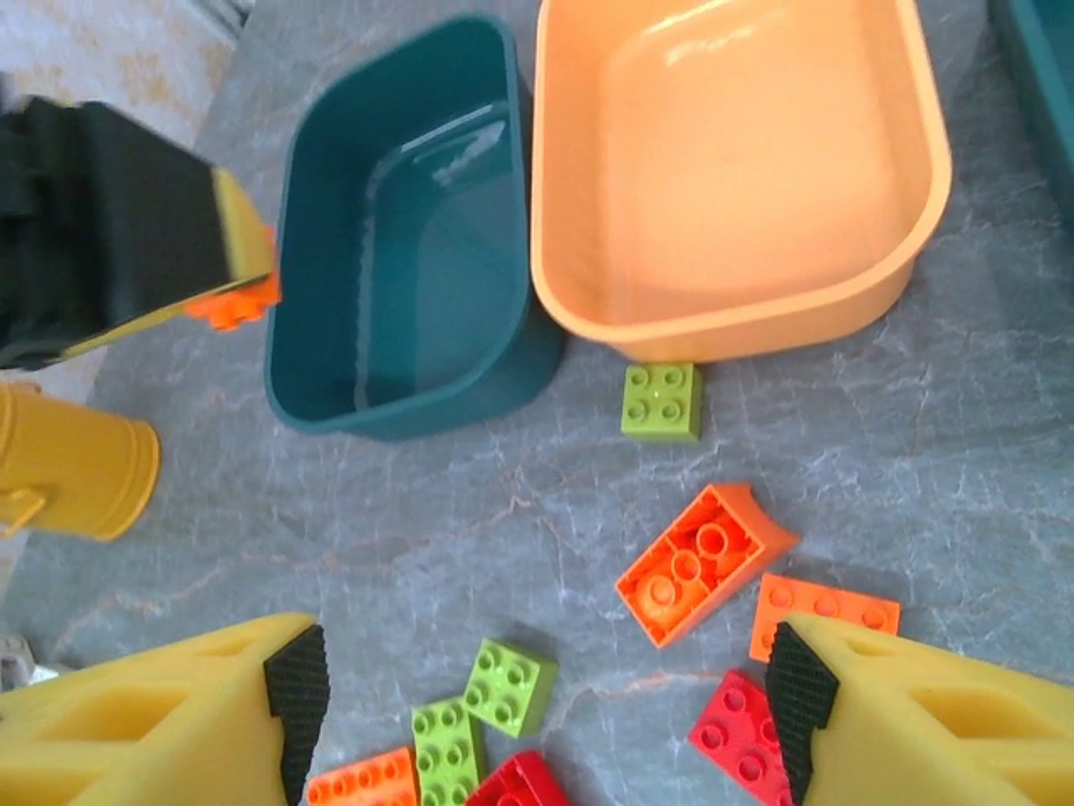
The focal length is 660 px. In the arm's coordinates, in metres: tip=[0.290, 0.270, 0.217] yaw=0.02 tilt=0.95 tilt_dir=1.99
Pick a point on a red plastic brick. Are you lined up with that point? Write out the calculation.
Red plastic brick: pixel (732, 734)
Going straight down, the gripper lands at: (785, 658)
Offset right in the picture ≈ -0.019 m
Offset up in the picture ≈ -0.026 m
Picture right, in the arm's axes = (cos(yaw), sin(yaw)) = (cos(0.02), sin(0.02)) = (1.000, 0.020)
Picture up, in the arm's axes = (-sin(yaw), cos(yaw)) = (-0.020, 1.000)
Move = offset right × picture right + offset up × picture up = -0.019 × (1.000, 0.020) + (-0.026) × (-0.020, 1.000) = (-0.018, -0.026) m
Target = tip + move = (0.290, 0.270) + (-0.018, -0.026) = (0.272, 0.244) m
Distance to move = √((-0.018)² + (-0.026)²) = 0.032 m
Lined up (within 0.02 m)? 0.032 ≥ 0.02, so no
